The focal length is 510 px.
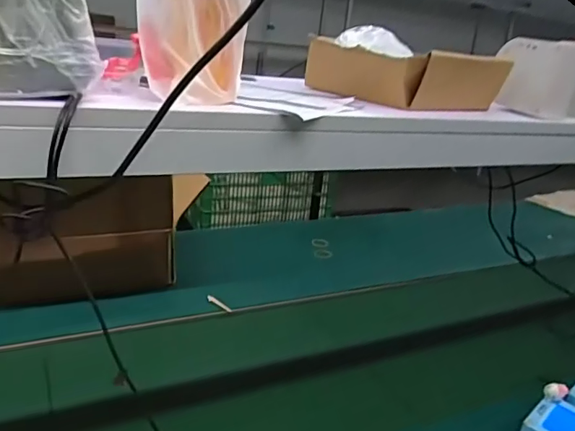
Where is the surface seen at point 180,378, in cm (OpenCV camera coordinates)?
(-20.8, 31.8, 99.7)

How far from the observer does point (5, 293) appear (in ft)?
3.17

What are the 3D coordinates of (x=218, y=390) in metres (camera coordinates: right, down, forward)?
(-0.129, 0.327, 0.960)

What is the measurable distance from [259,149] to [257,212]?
1.77 meters

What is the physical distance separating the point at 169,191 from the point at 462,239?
0.65 meters

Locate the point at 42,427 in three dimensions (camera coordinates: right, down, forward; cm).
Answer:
(-33.4, 28.9, 69.8)

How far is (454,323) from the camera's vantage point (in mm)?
1206

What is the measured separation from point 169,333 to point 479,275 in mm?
654

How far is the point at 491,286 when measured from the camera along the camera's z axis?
106.6 cm

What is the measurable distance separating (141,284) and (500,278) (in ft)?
2.41

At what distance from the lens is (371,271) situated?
144.0cm

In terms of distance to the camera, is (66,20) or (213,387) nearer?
(66,20)

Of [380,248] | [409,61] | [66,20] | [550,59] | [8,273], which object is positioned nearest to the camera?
[66,20]

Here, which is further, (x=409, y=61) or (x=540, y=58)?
(x=540, y=58)

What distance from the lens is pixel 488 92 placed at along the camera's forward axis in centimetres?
66.0

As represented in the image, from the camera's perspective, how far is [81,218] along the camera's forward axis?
1025 millimetres

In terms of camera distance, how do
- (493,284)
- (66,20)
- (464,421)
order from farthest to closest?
(493,284) > (464,421) > (66,20)

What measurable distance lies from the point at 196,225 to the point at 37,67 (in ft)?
6.03

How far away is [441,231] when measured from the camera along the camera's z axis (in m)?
1.22

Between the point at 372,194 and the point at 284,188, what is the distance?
40.1 cm

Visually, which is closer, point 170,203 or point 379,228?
point 170,203

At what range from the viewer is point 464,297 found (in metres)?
1.16

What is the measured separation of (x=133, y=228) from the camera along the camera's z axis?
103.6cm
